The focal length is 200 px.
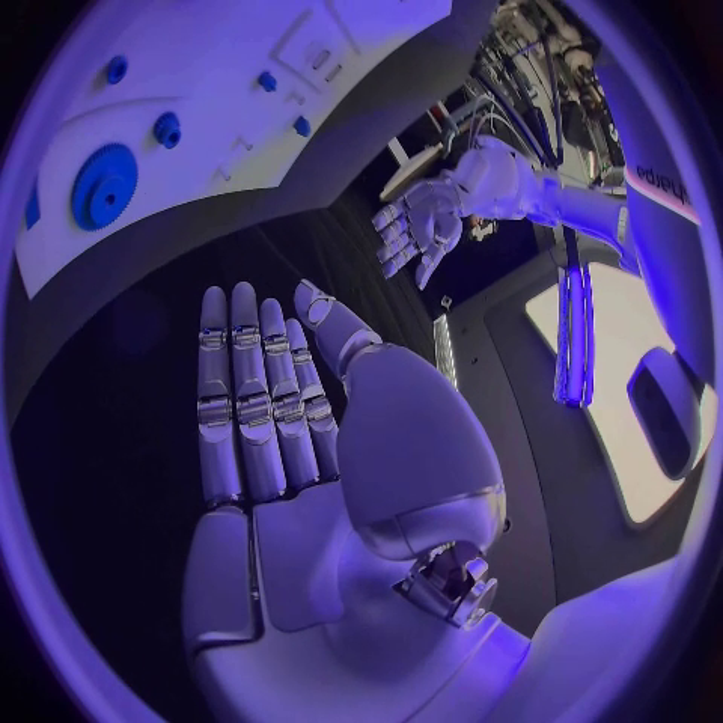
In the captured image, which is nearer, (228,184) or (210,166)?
(210,166)

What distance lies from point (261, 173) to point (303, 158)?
0.104m

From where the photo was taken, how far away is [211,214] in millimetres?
232

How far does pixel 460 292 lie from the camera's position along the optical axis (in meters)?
2.933

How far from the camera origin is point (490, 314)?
7.771 feet

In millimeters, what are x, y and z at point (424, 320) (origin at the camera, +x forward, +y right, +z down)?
(2905, 1020, -492)

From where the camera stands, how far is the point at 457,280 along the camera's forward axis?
2.854 meters

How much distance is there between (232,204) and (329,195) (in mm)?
446

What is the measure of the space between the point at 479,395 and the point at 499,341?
0.635 meters

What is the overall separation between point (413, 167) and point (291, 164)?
146.4 centimetres

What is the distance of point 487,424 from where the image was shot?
1.622 metres

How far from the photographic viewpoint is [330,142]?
320mm

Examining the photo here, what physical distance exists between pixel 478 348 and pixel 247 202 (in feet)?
8.440

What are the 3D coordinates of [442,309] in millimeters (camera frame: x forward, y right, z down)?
(3060, 1393, -667)

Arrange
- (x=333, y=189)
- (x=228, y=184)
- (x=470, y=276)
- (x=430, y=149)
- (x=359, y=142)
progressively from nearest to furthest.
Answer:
1. (x=228, y=184)
2. (x=359, y=142)
3. (x=333, y=189)
4. (x=430, y=149)
5. (x=470, y=276)

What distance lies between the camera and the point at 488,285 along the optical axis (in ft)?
8.890

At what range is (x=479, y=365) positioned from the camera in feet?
6.789

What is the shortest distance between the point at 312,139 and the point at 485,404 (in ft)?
6.932

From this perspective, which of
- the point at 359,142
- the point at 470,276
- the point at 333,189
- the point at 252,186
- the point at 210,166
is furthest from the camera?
the point at 470,276

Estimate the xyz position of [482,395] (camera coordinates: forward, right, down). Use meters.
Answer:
(1.834, 1.303, 0.279)

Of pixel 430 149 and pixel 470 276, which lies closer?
pixel 430 149

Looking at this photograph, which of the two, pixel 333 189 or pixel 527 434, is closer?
pixel 333 189

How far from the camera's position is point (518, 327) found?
6.210 feet
